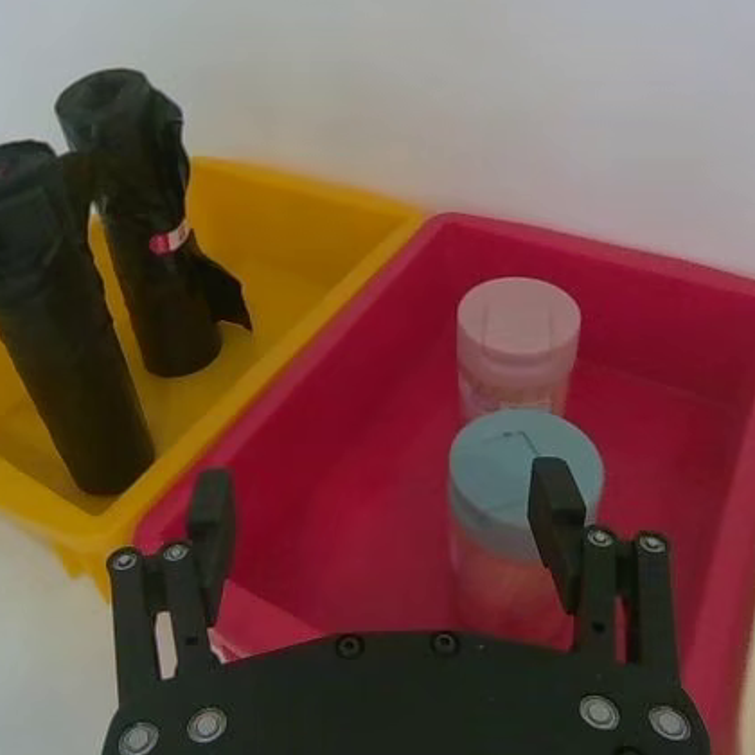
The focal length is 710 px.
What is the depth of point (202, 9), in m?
0.413
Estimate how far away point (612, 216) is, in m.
0.347
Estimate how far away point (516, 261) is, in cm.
36.3
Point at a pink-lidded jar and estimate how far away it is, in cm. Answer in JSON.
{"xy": [520, 324], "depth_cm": 28.6}
